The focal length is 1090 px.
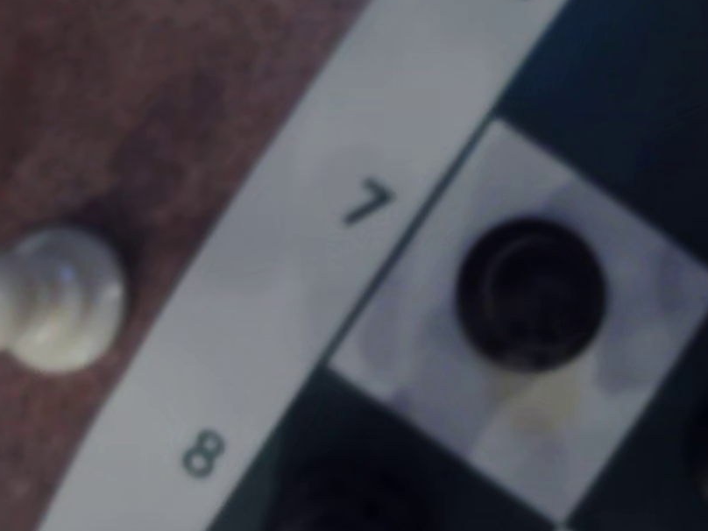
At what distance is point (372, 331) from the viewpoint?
0.14m

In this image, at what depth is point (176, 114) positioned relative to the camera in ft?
0.47

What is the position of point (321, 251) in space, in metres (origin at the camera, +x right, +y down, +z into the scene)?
(-0.004, -0.002, 0.139)

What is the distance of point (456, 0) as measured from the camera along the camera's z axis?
13.9cm

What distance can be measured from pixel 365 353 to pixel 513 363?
1.9 cm

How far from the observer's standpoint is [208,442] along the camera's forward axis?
14.0 cm

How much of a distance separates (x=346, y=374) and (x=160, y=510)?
3.1cm

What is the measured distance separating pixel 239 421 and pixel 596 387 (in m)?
0.05

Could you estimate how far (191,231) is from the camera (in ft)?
0.47

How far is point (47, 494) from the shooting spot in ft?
0.47

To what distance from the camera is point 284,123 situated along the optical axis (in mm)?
141

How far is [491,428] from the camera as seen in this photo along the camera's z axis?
5.34 inches

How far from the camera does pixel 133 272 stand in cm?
14.3

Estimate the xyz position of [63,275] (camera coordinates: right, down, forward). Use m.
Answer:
(-0.037, 0.001, 0.135)

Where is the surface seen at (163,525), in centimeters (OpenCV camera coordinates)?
(-2.6, 3.4, 14.0)

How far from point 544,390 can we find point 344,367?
0.084ft

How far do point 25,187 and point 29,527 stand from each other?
0.158 ft
